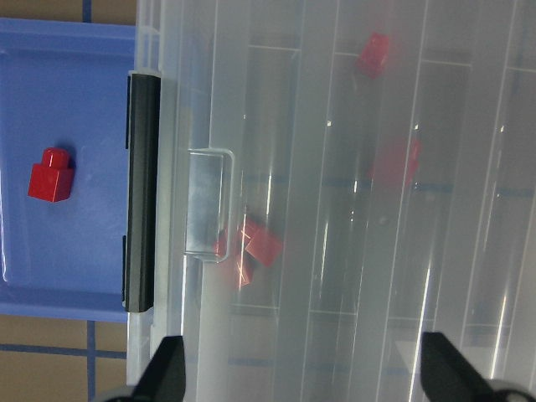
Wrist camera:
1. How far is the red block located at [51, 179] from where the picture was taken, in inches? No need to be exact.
17 in
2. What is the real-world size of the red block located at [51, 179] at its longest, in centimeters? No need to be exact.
6 cm
